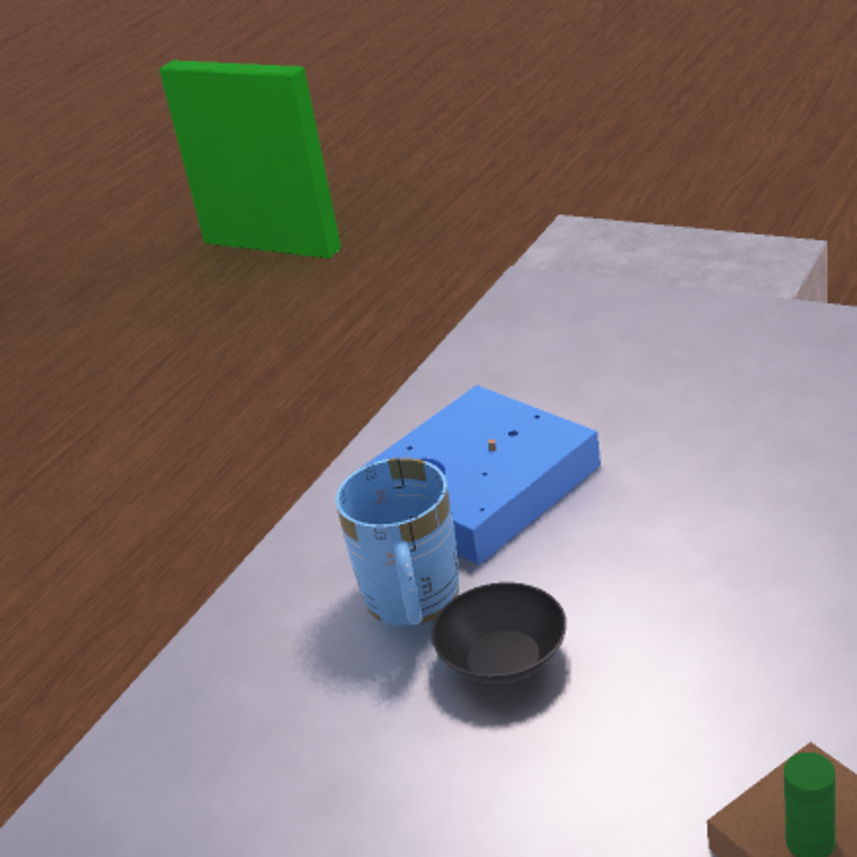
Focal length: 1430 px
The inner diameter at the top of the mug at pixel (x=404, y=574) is 7.2cm.
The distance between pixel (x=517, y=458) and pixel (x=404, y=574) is 18.8cm.
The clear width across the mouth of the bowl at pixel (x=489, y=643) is 8.5cm.
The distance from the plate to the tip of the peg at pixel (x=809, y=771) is 5.4cm.
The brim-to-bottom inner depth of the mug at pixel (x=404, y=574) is 8.7cm.
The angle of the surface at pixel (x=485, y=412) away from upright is 90°.
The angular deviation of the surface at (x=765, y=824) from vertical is 90°.
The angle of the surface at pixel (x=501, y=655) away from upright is 90°.
